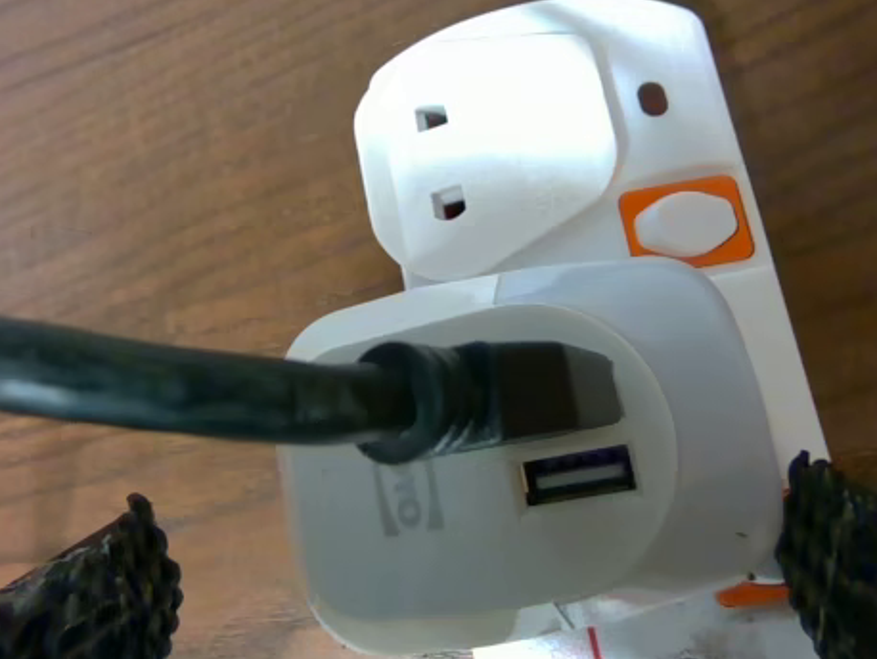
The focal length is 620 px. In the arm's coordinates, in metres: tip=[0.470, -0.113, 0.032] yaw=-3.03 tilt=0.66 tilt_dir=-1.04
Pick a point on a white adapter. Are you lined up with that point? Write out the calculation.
White adapter: pixel (452, 566)
Spot straight below the gripper: (452, 550)
Offset right in the image ≈ 0.005 m
Offset up in the image ≈ 0.001 m
Image right, in the arm's axes = (cos(yaw), sin(yaw)) = (cos(-3.03), sin(-3.03)) = (-0.994, -0.111)
Image up, in the arm's axes = (-sin(yaw), cos(yaw)) = (0.111, -0.994)
Move = offset right · image right + offset up · image up = 0.005 · (-0.994, -0.111) + 0.001 · (0.111, -0.994) = (-0.005, -0.002) m
Target = tip + move = (0.470, -0.113) + (-0.005, -0.002) = (0.465, -0.115) m
Distance to move = √((-0.005)² + (-0.002)²) = 0.005 m
Lined up (within 0.02 m)? 0.005 < 0.02, so yes
